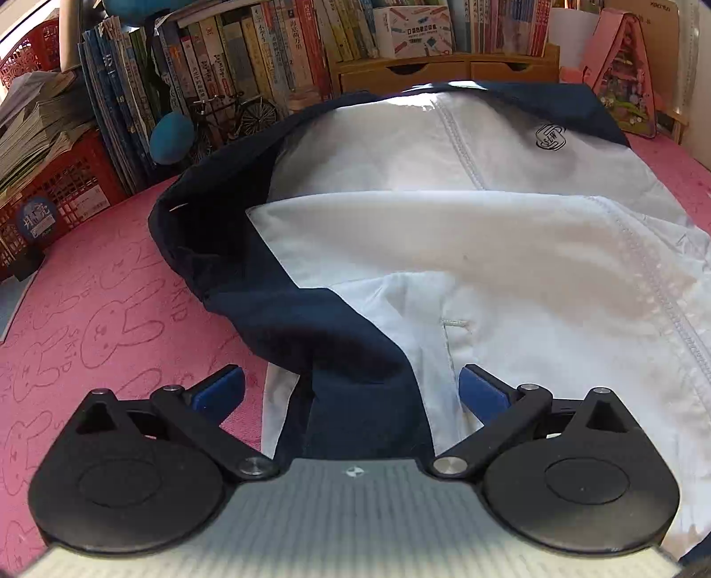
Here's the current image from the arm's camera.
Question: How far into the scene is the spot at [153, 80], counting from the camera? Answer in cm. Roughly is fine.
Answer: Its depth is about 34 cm.

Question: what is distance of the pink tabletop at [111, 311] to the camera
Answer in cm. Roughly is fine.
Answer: Close to 25 cm.

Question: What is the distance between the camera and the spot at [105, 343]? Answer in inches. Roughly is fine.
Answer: The camera is 9 in from the spot at [105, 343].

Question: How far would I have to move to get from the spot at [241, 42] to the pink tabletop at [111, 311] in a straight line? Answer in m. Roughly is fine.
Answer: Just about 0.43 m.

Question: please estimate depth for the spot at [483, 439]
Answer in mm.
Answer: Looks like 67 mm.

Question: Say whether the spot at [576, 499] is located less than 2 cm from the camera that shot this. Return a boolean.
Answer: false

